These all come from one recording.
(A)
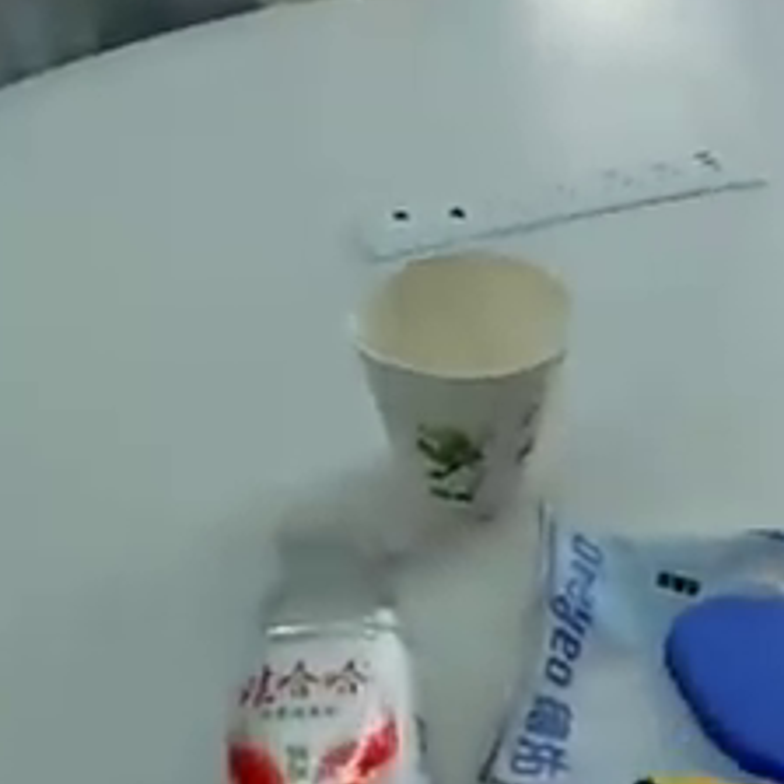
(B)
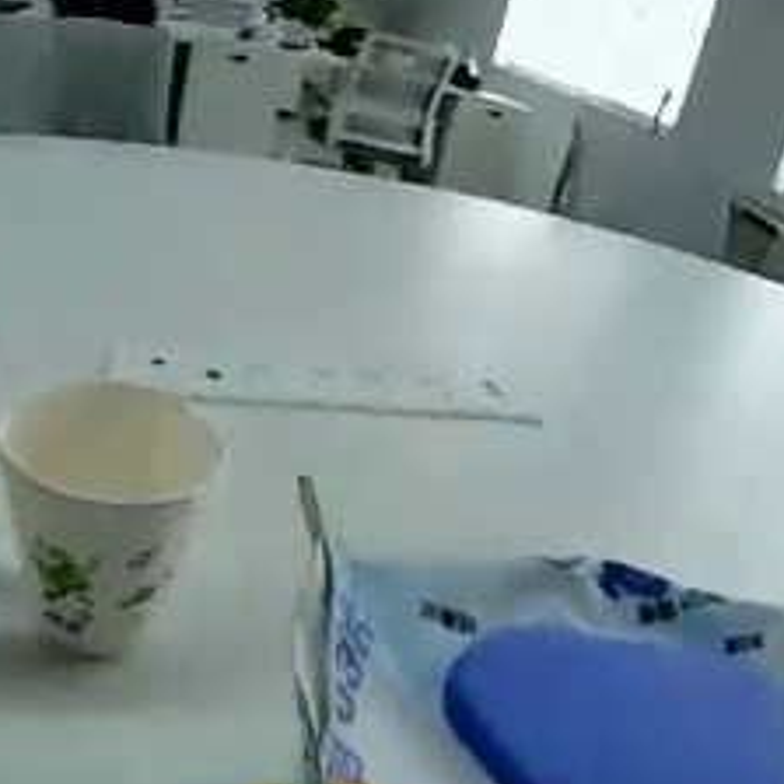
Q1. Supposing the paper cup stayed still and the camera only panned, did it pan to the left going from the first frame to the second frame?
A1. No

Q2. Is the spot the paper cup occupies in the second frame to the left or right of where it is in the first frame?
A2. Left

